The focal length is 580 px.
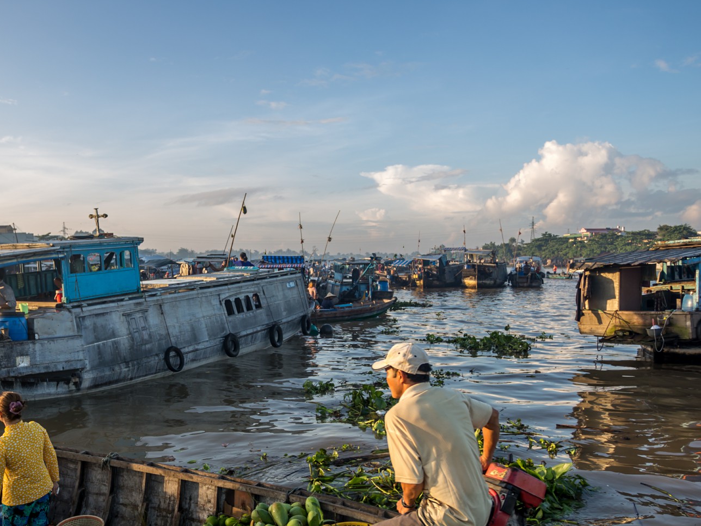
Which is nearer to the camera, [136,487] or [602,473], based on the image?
[136,487]

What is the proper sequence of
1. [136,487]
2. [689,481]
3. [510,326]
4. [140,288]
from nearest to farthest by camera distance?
[136,487]
[689,481]
[140,288]
[510,326]

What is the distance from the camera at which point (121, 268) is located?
57.7ft

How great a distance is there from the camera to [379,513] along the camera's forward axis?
5471mm

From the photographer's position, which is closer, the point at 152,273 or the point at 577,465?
the point at 577,465

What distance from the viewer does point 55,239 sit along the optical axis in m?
20.9

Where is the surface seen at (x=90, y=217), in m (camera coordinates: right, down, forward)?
(-10.06, -1.74, 21.47)

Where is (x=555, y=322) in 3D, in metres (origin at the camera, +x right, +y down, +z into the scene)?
(10.98, 3.44, 33.73)

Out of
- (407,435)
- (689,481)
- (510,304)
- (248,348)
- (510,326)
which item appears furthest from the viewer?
(510,304)

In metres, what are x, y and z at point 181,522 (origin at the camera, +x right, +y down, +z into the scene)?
(-1.95, 2.99, 6.20)

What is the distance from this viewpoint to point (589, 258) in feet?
74.5

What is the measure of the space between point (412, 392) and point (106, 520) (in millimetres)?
4725

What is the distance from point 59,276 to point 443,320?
22245 mm

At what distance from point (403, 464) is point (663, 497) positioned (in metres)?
6.47

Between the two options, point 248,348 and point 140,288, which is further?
point 248,348

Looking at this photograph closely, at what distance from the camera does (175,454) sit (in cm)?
1066

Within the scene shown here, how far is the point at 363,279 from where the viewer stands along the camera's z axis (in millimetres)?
45972

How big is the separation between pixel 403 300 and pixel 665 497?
138 ft

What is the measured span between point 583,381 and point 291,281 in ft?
47.8

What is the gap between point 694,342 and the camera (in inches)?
766

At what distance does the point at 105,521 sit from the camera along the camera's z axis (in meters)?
6.34

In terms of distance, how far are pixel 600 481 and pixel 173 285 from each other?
15.0 meters

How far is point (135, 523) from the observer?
6.43m
